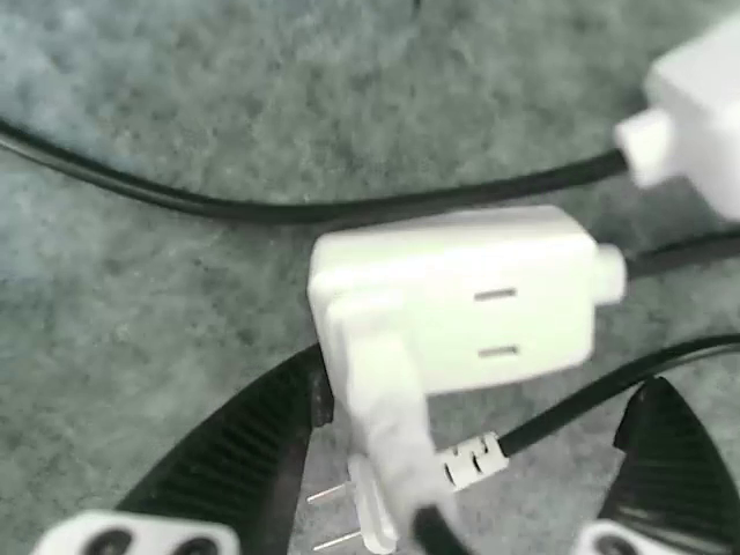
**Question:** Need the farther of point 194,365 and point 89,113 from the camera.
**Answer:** point 194,365

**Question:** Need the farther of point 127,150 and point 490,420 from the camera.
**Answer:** point 490,420

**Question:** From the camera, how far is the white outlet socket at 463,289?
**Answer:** 3.6 in

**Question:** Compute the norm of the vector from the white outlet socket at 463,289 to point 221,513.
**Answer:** 2.1 in

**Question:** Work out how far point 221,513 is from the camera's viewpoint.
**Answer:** 3.1 in

